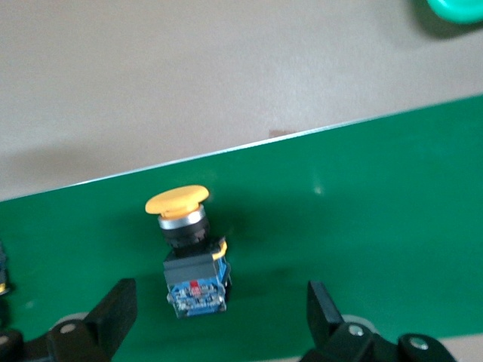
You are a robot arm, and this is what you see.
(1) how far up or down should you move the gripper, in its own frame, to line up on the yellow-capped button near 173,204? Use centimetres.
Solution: up 4.6
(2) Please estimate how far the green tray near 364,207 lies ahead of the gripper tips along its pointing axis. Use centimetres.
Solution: 2.5
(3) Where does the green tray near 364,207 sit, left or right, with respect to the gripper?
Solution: right
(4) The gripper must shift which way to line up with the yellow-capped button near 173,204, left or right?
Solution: left
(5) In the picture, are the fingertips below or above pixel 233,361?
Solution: above
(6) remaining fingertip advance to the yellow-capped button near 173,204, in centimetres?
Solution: 1.3
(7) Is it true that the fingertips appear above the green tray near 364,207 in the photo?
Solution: no
